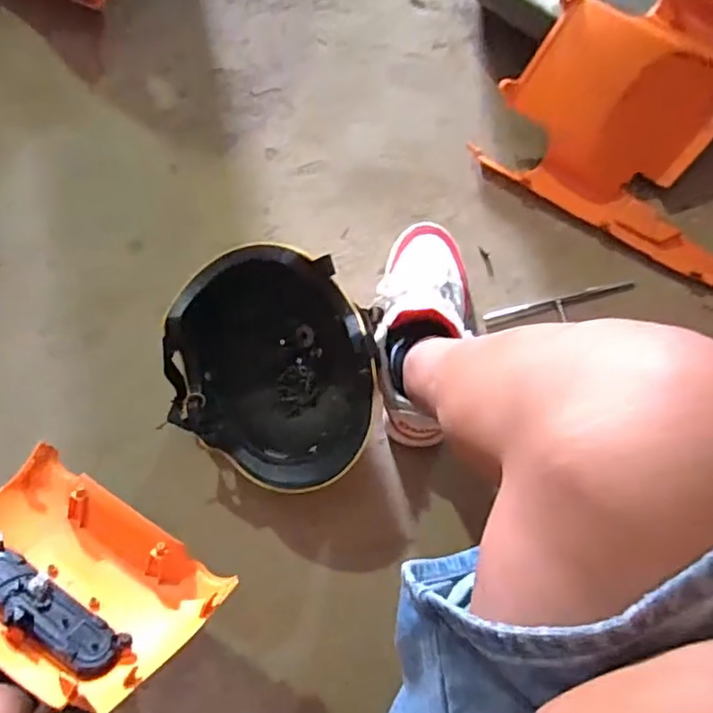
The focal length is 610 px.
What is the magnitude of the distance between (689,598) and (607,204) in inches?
25.55

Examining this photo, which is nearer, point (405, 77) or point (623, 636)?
point (623, 636)

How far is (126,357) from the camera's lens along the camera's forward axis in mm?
777

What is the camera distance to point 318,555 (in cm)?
73.4

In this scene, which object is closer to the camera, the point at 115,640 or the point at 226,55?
the point at 115,640

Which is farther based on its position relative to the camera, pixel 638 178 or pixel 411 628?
pixel 638 178

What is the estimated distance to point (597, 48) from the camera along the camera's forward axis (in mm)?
723

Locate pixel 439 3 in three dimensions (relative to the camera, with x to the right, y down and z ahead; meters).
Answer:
(0.104, -0.466, 0.873)

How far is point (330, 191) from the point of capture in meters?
0.824

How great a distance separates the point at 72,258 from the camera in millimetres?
800

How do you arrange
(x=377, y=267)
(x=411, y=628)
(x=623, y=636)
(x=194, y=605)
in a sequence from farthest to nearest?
(x=377, y=267)
(x=194, y=605)
(x=411, y=628)
(x=623, y=636)

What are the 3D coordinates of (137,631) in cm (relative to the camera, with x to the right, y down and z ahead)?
(-22.3, 27.9, 57.2)

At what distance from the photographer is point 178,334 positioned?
0.652 meters

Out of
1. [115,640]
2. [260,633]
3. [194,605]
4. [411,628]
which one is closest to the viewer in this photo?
[411,628]

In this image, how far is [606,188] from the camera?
80.0 centimetres

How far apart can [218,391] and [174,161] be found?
13.49 inches

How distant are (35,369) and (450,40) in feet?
2.293

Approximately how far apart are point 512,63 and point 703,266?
1.176 feet

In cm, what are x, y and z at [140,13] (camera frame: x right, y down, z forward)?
(-29.6, -45.8, 83.8)

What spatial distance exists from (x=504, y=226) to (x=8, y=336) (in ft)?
2.166

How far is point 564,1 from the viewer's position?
0.746 meters

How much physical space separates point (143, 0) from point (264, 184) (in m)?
0.304

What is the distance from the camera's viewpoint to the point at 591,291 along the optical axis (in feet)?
2.585
